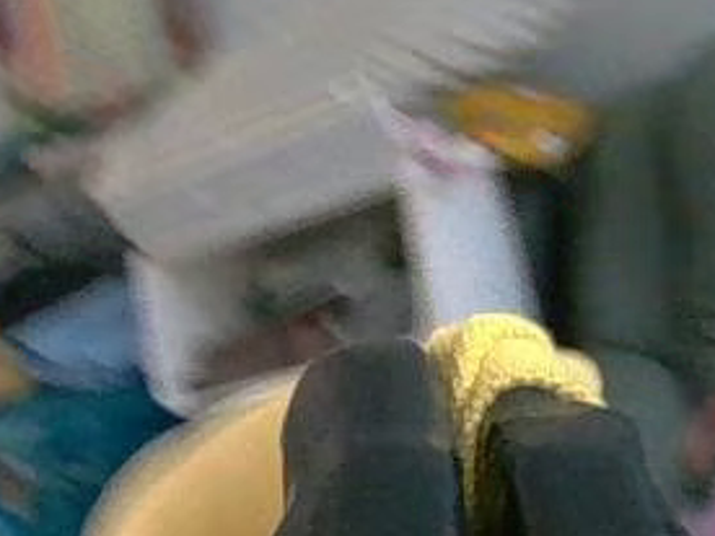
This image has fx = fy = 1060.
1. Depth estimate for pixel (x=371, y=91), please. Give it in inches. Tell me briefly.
Somewhere near 40.4in.
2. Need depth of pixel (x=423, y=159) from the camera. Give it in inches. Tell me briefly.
41.8in.
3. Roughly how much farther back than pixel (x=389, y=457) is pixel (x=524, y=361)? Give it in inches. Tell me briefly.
0.9in, approximately.
